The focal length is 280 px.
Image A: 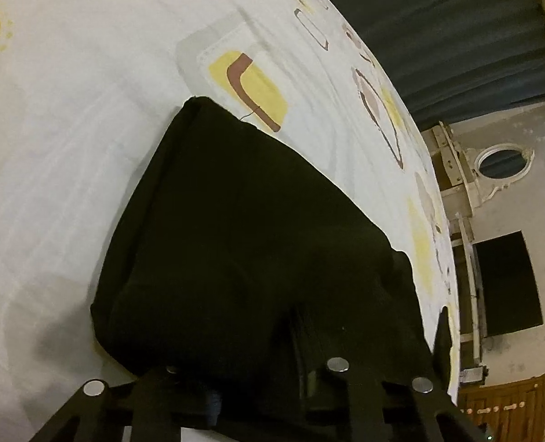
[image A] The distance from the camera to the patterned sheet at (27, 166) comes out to 83 millimetres.
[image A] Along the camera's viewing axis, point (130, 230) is 106 millimetres out.
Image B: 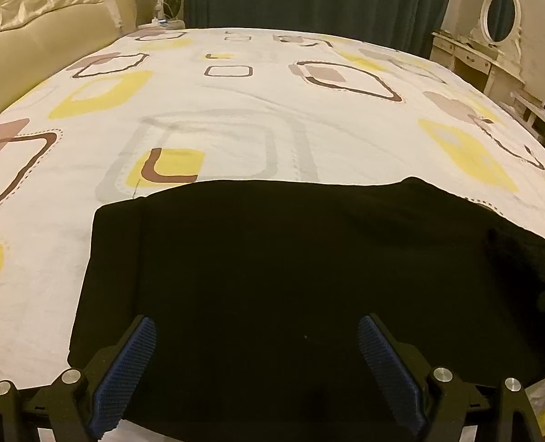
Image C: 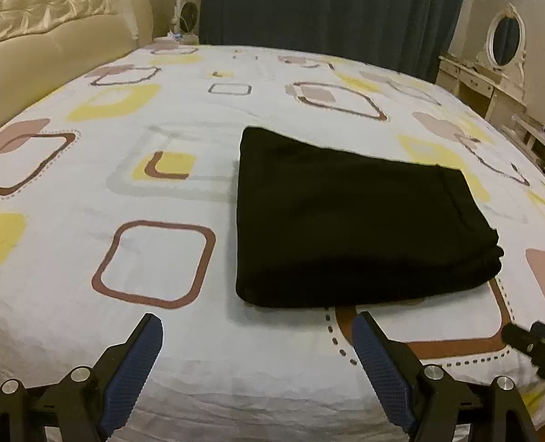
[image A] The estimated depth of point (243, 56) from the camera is 240 millimetres.
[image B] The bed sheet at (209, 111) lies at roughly 407 millimetres from the camera.
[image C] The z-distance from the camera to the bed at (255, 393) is 175 millimetres.
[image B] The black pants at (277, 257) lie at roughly 194 millimetres from the camera.
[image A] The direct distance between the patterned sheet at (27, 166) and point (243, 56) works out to 222 millimetres.
